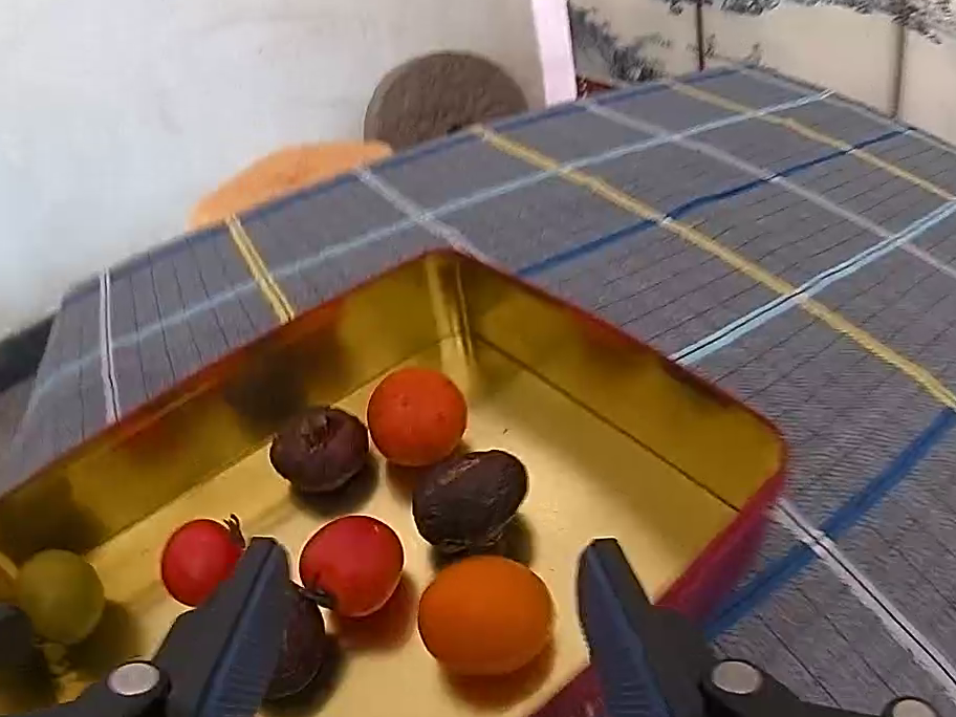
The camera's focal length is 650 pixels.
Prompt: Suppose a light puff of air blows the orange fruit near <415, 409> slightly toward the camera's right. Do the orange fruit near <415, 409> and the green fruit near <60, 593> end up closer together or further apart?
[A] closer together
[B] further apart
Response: B

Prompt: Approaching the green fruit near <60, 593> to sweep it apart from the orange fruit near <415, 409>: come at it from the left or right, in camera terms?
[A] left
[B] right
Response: B

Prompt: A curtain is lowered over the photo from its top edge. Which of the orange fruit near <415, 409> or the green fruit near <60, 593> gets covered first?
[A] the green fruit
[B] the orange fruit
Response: B

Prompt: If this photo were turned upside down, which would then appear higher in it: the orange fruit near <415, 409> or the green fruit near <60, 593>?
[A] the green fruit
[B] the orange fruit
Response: A

